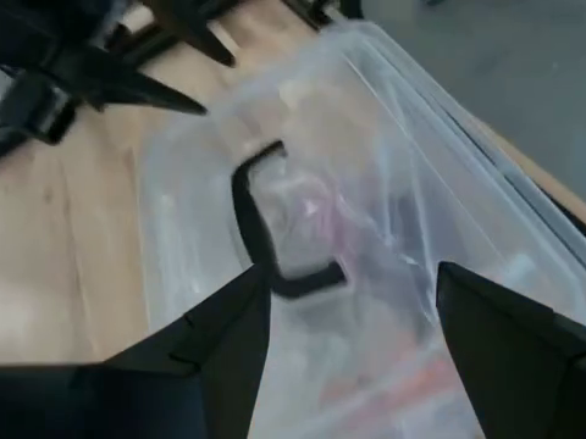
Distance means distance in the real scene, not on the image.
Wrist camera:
Going straight from the spot at pixel 498,107 to the spot at pixel 93,100 covers 136 cm.
The spot at pixel 93,100 appears at a camera distance of 28 cm.
The camera sees the spot at pixel 34,143 at a depth of 64 cm.
The distance between the lens and the spot at pixel 477,310 is 8 cm.
Ranking the spot at pixel 116,314 and the spot at pixel 498,107 by depth, the farther comes out as the spot at pixel 498,107.
Looking through the camera, the spot at pixel 269,294 is about 10 cm away.
Relative to the camera, the spot at pixel 48,83 sits at a depth of 25 cm.
Measured point to point, the spot at pixel 116,314 and the spot at pixel 477,310 are 42 cm apart.
